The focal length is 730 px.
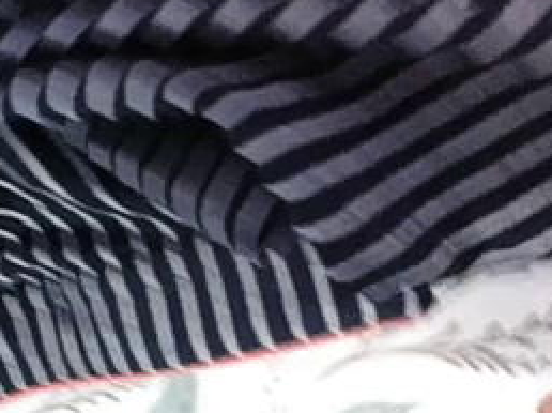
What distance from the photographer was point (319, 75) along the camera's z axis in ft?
0.34

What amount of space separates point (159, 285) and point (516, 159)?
6.7cm

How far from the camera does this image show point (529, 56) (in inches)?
3.81

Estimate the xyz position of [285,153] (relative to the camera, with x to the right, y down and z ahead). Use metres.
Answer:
(0.001, -0.007, 0.102)

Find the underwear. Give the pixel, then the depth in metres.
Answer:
[144,84], 0.104 metres

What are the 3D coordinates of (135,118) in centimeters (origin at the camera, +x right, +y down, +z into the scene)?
(-2.1, -1.3, 10.8)

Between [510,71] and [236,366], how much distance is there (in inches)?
3.07

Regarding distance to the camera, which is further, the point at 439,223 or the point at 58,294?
the point at 58,294

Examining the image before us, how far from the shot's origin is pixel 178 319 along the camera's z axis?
0.13 m

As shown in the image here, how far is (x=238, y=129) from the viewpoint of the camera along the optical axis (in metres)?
0.10

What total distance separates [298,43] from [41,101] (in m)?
0.04

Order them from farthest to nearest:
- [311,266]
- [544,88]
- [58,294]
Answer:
[58,294] > [311,266] > [544,88]

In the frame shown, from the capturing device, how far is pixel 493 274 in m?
0.12

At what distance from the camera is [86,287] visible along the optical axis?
0.14 metres

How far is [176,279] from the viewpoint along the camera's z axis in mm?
131

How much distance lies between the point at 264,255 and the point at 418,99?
0.119 ft

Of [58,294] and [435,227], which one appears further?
[58,294]

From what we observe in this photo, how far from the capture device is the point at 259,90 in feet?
0.33
